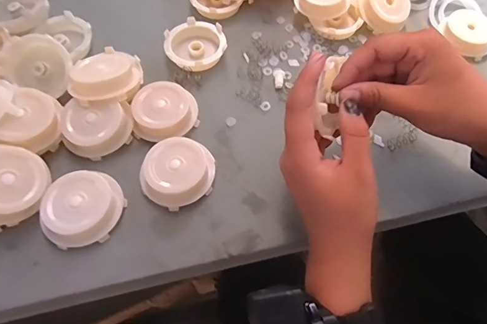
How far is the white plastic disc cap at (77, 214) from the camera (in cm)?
28.9
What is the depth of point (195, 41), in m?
0.370
